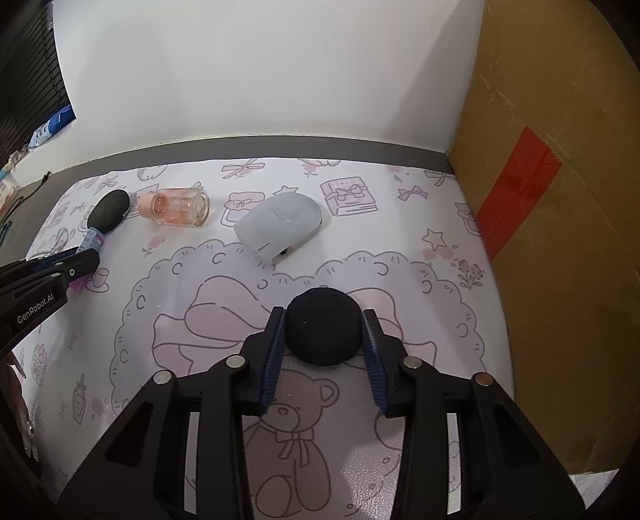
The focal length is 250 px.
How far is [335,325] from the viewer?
0.374ft

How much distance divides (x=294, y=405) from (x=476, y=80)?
0.905 feet

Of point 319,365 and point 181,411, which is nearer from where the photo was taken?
point 181,411

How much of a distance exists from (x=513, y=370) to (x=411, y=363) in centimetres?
9.8

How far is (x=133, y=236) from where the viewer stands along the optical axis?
15.8 cm

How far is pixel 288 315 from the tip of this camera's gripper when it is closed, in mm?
22

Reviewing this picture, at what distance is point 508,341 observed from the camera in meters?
0.117

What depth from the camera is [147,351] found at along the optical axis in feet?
0.366

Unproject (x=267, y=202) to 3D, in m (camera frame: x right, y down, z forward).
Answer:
(-0.037, -0.039, 0.167)

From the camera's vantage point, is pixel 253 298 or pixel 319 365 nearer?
pixel 319 365

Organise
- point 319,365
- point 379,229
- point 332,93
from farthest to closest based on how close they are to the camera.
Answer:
point 332,93, point 379,229, point 319,365

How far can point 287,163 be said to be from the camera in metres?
0.205

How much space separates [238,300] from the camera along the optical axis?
13.4 cm

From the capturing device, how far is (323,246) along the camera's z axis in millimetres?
157

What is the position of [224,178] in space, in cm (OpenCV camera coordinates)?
(-8.3, -6.9, 19.5)

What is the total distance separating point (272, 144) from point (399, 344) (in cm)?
21.5

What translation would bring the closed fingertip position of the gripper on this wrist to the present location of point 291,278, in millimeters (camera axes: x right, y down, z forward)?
(-18, -24, 14)

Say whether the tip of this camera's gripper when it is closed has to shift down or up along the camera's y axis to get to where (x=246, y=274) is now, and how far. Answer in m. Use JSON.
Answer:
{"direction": "up", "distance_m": 0.026}

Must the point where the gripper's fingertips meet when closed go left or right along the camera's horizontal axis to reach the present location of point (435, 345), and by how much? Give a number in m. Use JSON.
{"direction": "right", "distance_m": 0.064}

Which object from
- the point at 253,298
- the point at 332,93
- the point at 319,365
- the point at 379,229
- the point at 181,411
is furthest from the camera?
the point at 332,93

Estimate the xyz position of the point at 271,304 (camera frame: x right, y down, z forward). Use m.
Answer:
(-0.028, 0.027, 0.134)

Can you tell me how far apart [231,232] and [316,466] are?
152 millimetres

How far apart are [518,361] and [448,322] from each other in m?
0.055

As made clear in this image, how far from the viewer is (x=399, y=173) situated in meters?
0.203

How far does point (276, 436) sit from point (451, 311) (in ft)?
0.400

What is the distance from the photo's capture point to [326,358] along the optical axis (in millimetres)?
108

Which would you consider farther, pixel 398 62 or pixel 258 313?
pixel 398 62
